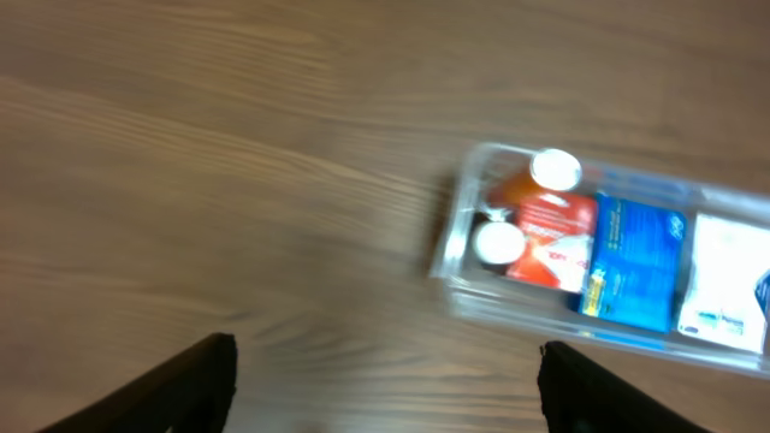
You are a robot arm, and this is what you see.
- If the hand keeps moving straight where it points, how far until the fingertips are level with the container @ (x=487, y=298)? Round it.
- 24 cm
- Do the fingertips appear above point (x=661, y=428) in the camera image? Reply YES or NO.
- YES
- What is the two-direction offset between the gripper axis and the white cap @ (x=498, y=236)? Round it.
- right: 8 cm, then down: 6 cm
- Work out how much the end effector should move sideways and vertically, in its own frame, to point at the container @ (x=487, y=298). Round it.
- right: 10 cm, then down: 17 cm
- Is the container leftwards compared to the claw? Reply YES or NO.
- NO
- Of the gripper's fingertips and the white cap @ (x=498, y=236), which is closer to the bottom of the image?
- the gripper's fingertips
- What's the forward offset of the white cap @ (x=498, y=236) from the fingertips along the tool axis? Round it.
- 16 cm
